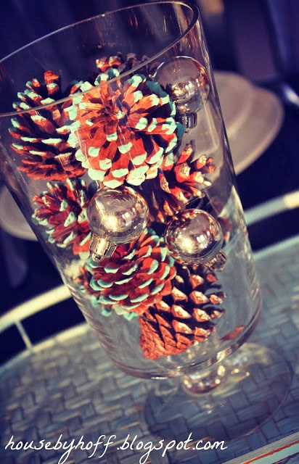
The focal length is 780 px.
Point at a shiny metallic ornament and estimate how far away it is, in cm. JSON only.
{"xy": [115, 220], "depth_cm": 46.9}
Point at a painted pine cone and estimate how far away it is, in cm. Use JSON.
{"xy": [123, 129], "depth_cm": 44.5}
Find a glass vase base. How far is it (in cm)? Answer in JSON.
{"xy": [222, 398], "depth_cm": 60.2}
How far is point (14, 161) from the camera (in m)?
0.481
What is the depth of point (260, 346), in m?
0.637
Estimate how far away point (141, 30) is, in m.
0.545
